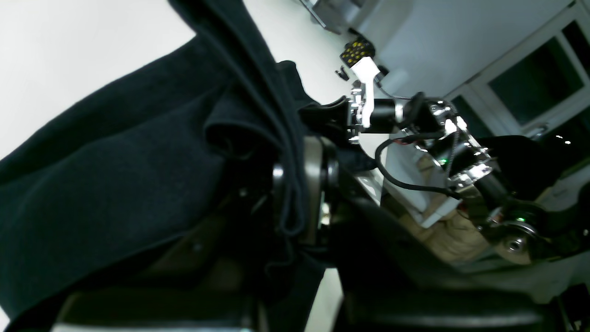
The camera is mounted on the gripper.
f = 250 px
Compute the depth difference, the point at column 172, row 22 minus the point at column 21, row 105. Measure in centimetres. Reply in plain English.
Something like 14.6 cm.
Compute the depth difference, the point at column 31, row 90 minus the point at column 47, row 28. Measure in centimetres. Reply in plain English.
Something like -3.0 cm.
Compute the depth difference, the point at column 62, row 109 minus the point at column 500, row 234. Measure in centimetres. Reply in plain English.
Something like -17.2 cm.
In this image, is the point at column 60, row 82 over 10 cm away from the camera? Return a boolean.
true
